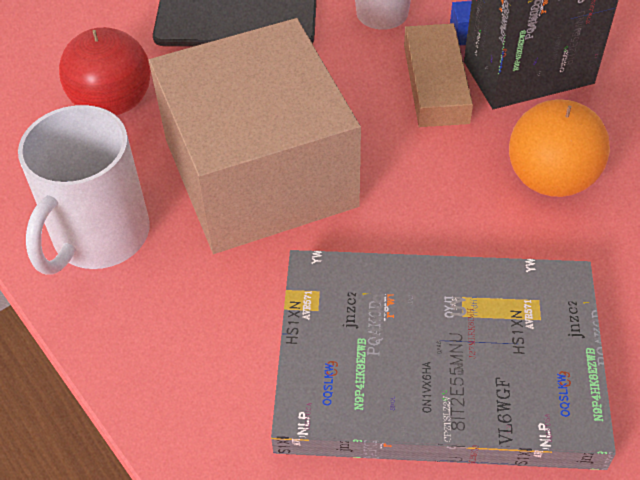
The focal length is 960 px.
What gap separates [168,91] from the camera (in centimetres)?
70.5

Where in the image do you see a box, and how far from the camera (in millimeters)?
(258,133), 678 millimeters

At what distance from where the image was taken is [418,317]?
66.2 centimetres

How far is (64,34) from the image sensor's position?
34.79 inches

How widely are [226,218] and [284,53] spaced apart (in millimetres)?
134

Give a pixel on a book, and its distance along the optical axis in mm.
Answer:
[442,361], 641 mm

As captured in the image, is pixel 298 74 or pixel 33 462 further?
pixel 33 462

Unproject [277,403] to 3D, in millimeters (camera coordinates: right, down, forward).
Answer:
(-28, 106, 625)

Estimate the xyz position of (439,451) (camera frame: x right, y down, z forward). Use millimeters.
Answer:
(76, 135, 612)

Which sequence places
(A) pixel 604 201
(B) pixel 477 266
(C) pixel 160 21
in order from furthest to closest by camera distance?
(C) pixel 160 21
(A) pixel 604 201
(B) pixel 477 266

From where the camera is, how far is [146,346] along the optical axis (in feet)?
2.236

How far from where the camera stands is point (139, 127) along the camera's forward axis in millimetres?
811

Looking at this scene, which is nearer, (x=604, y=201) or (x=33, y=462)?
(x=604, y=201)

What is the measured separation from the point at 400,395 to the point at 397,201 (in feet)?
0.607

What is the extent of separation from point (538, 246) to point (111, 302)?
1.054 feet

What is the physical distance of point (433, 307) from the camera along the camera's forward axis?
2.188 feet

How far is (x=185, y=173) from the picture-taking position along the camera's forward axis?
0.733 m

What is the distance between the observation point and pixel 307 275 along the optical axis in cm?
68.5

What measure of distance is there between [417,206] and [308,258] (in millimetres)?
110
